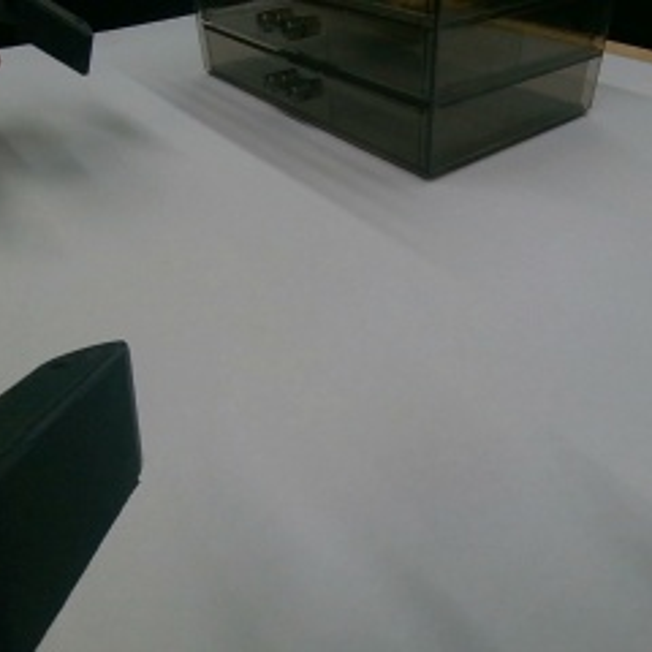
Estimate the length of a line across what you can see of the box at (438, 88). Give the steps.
True size ≈ 21.8 cm
Opposite edges: (243, 88), (593, 88)
Size in the image = 593 - 243 = 350 px
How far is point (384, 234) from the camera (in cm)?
25.3
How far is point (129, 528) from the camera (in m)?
0.15
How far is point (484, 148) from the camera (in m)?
0.30
